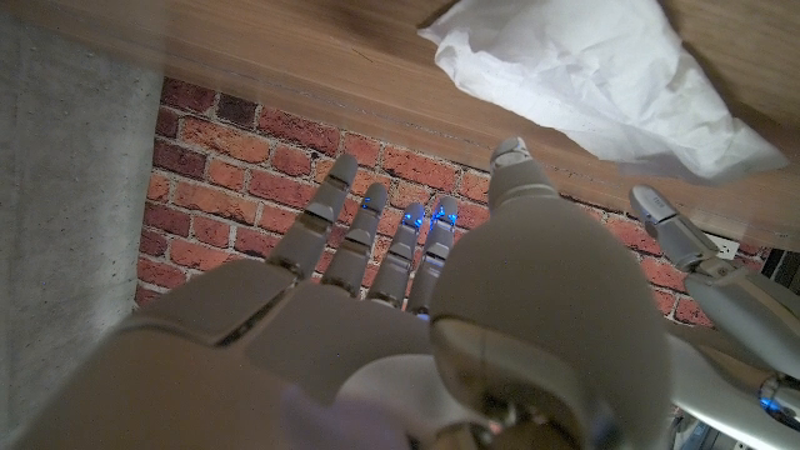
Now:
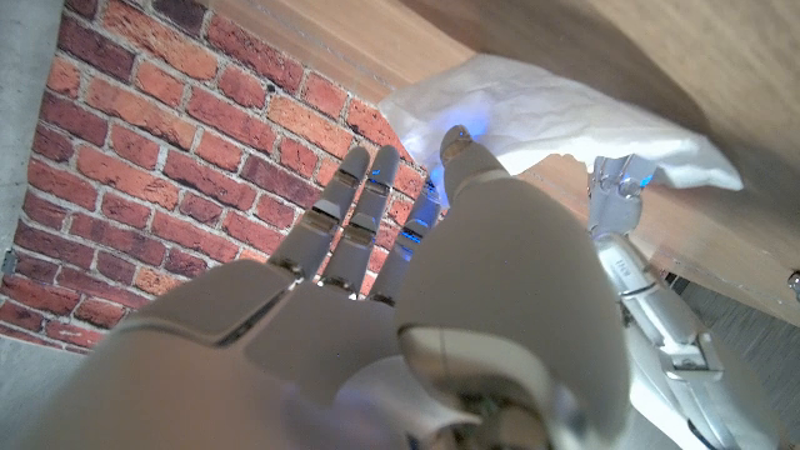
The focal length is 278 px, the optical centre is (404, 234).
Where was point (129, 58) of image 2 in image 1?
[202, 159]
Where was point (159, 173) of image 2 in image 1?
[231, 249]
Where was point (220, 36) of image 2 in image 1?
[269, 124]
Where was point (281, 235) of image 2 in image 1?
hidden
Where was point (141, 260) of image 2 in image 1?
hidden
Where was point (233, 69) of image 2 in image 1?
[282, 147]
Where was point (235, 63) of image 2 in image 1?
[283, 142]
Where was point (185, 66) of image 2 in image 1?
[244, 155]
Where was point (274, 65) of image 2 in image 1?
[315, 135]
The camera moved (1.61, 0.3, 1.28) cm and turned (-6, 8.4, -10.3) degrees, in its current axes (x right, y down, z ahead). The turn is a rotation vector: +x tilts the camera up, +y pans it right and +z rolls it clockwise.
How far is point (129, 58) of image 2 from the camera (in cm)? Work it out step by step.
Same point in image 1: (202, 159)
Lens distortion: small, but non-square pixels can throw off triangulation
Depth by eye ≈ 53.7 cm
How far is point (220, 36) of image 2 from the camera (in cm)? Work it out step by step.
Same point in image 1: (269, 124)
Lens distortion: small, but non-square pixels can throw off triangulation
Depth by eye ≈ 54.6 cm
